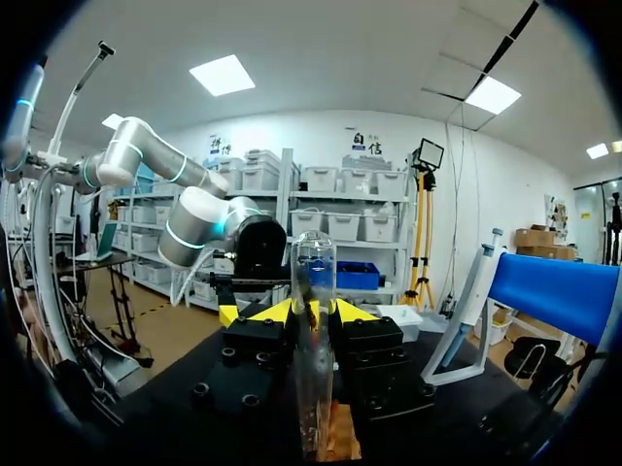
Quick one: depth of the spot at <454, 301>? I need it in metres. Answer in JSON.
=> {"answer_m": 2.05}
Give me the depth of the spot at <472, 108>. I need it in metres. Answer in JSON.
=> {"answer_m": 1.66}
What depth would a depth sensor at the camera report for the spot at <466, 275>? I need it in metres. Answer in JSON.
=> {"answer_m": 2.10}
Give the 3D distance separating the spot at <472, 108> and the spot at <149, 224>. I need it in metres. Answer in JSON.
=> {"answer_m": 4.46}
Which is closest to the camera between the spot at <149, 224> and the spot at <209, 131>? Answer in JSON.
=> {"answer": "spot at <149, 224>"}
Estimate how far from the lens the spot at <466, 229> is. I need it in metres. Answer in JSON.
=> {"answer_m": 2.12}
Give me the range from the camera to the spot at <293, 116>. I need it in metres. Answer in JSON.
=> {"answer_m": 2.45}
